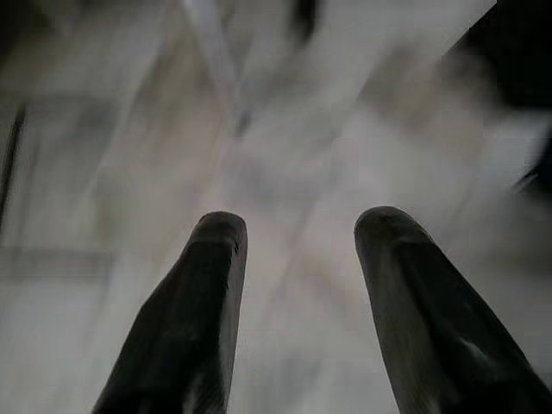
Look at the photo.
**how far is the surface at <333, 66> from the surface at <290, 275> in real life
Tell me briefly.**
Around 565 millimeters.

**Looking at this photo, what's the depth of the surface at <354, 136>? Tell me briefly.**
Its depth is about 847 millimeters.

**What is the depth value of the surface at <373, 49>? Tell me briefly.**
Somewhere near 927 millimeters.

